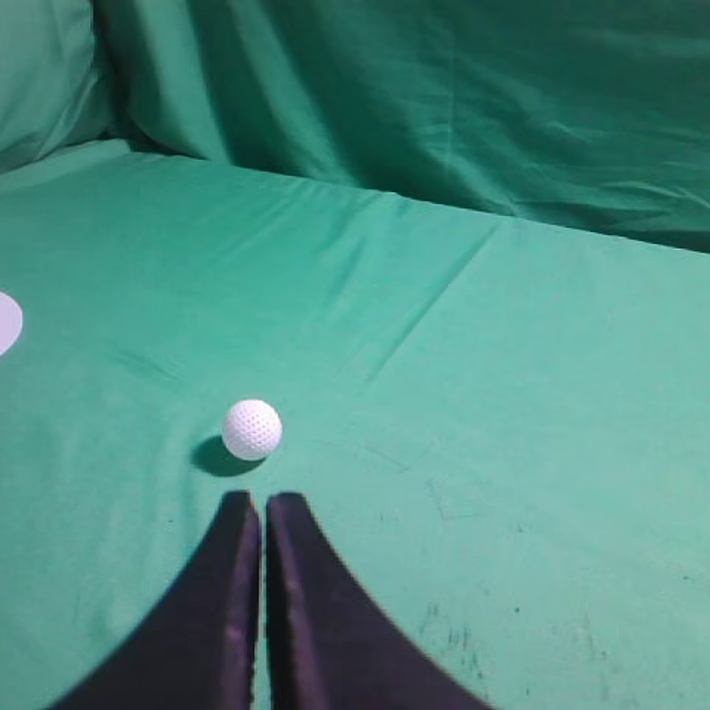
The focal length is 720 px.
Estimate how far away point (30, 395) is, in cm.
58.2
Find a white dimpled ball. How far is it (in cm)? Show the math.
Location: (253, 425)
Opposite edges: (230, 451), (272, 409)
Size in the image = √((272 − 230)² + (451 − 409)²) = 59 px
True size ≈ 4.0 cm
Distance from the camera = focal length × true size / size in the image = 720 × 4.0 / 59 = 48.8 cm
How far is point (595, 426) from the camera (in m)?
0.49
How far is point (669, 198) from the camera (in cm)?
67.4
